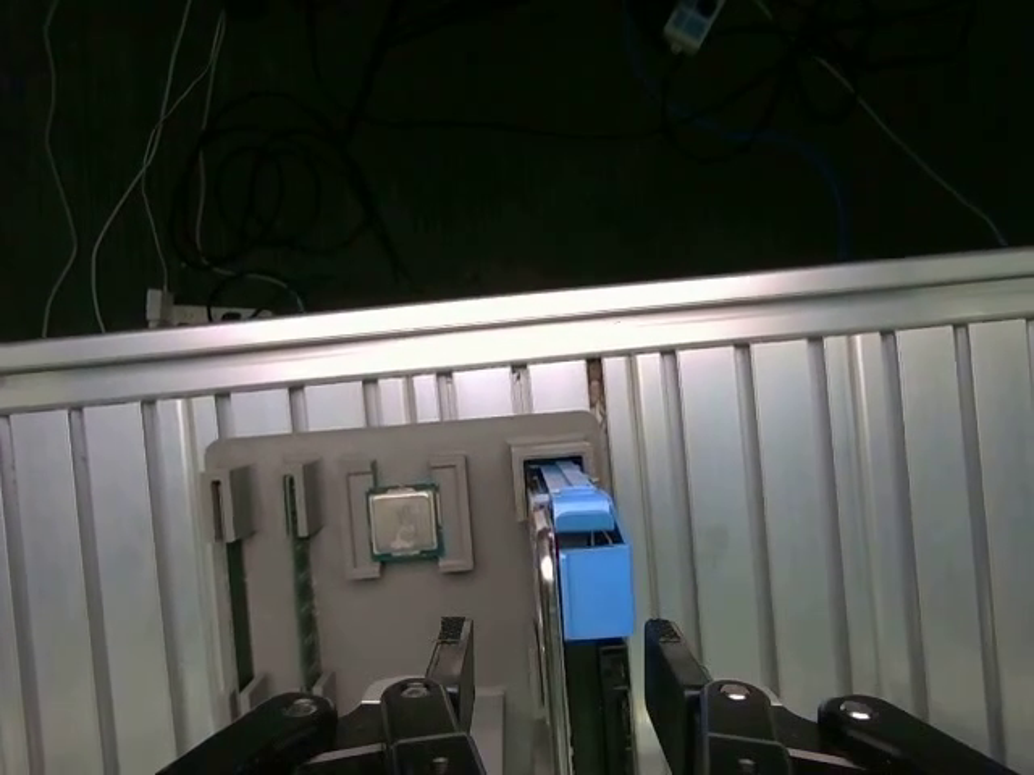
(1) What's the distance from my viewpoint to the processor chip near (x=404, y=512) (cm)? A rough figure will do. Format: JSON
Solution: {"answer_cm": 32}
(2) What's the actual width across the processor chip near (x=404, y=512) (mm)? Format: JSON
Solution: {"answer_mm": 34}
